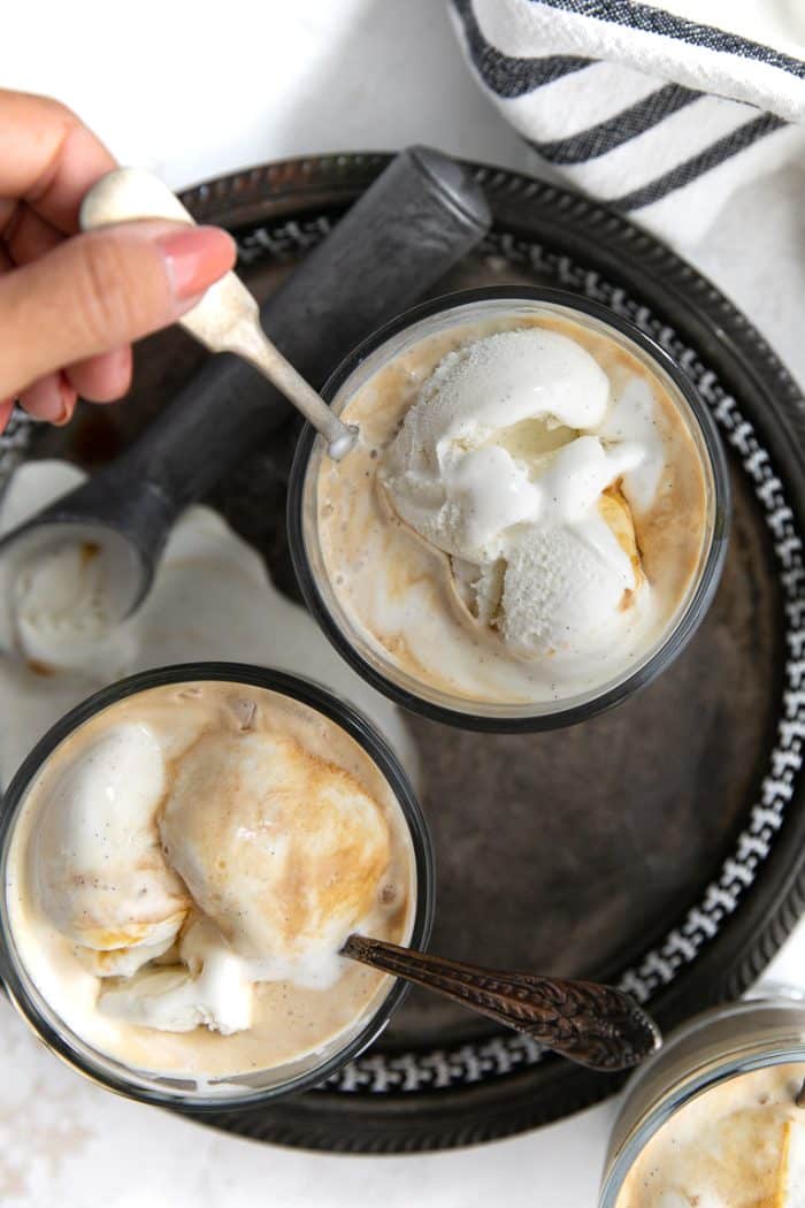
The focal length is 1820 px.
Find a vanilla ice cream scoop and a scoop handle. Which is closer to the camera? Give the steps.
Vanilla ice cream scoop: pixel (526, 489), depth ≈ 34.9 cm
Scoop handle: pixel (313, 323), depth ≈ 39.1 cm
Compare the depths: 34.9 < 39.1
Closer to the camera: vanilla ice cream scoop
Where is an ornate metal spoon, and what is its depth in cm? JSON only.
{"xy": [530, 1003], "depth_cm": 36.3}
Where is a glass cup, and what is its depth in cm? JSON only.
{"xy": [372, 649], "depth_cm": 37.4}
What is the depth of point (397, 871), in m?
0.372
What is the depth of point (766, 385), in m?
0.400
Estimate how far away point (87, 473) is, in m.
0.417
